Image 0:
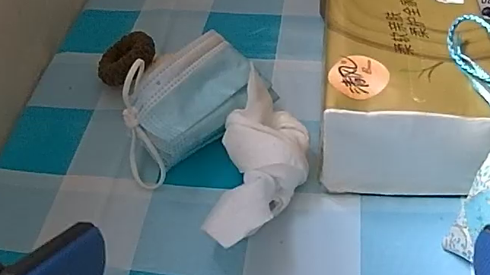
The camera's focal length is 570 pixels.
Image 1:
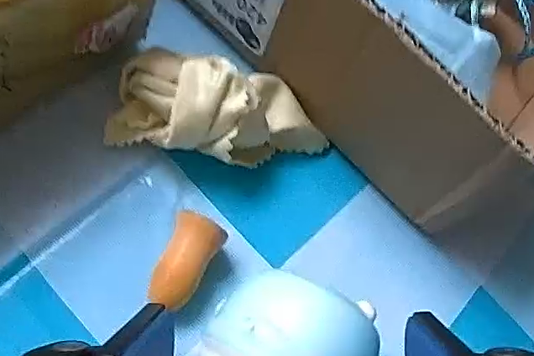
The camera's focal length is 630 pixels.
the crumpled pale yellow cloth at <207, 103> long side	6.7 centimeters
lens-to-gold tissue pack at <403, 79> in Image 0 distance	27.8 centimeters
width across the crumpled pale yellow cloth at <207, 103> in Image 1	3.0 centimeters
